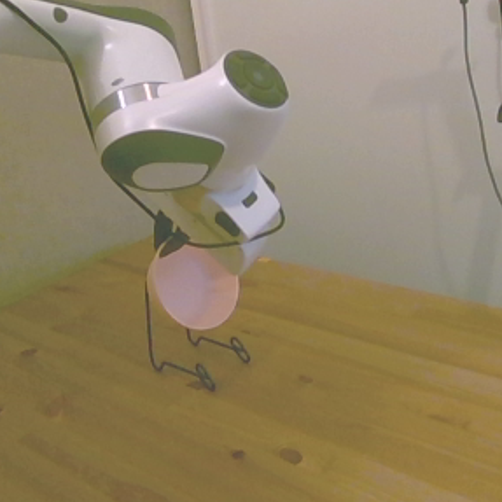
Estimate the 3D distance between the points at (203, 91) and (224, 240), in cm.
21.7
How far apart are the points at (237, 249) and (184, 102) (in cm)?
21.3
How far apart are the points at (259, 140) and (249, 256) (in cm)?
15.7
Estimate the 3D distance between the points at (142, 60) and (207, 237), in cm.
23.7
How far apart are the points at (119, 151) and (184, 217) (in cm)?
20.7
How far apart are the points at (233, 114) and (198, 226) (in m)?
0.208
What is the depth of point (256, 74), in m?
0.618
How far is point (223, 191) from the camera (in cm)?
69.6
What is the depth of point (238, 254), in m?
0.745
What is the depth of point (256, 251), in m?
0.747
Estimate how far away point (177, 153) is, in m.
0.596
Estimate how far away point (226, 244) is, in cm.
75.7
